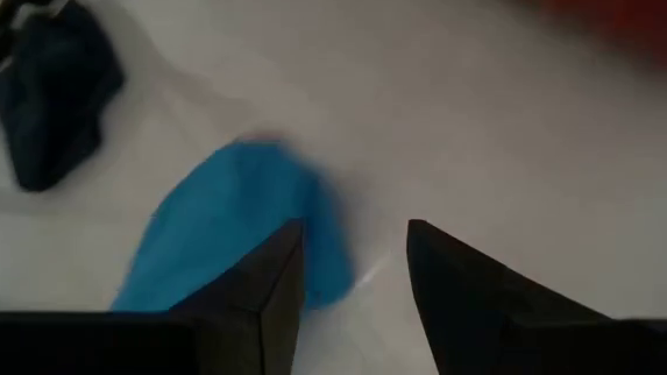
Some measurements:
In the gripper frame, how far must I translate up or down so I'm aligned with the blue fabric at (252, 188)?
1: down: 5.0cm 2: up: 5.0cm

1

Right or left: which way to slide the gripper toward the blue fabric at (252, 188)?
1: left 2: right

1

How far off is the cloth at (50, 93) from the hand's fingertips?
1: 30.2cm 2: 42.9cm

2

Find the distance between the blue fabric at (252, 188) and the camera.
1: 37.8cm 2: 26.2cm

2

